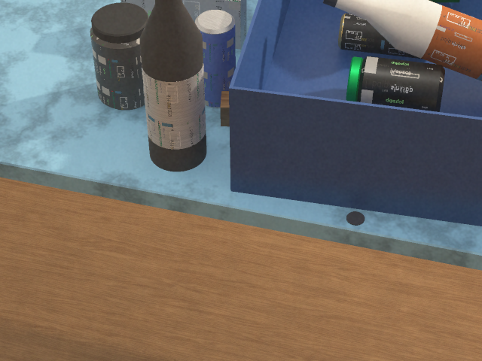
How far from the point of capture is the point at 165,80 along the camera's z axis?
1.29 meters

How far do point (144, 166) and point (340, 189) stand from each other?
0.26 meters

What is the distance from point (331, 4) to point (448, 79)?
0.700 ft

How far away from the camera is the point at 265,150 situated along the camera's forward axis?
1.31m

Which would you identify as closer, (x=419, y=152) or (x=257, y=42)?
(x=419, y=152)

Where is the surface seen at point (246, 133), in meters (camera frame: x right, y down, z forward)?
(0.007, -0.057, 1.296)

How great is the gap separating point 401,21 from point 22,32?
57.9 centimetres

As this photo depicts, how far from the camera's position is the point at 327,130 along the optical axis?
4.155 feet

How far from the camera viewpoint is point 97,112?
1484 millimetres

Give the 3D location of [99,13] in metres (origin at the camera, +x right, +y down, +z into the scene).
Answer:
(-0.188, -0.224, 1.429)

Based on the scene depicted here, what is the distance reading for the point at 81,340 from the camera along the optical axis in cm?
238.2

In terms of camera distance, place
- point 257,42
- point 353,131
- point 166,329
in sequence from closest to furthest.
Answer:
point 353,131 → point 257,42 → point 166,329

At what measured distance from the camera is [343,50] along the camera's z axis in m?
1.58

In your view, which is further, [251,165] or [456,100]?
[456,100]

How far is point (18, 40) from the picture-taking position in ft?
5.26

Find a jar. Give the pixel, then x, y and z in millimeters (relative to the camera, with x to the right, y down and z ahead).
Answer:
(118, 54), at (-161, -166, 1412)

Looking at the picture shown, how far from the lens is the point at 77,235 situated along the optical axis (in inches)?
102.85

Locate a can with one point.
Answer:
(217,53)

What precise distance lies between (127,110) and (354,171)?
0.36m
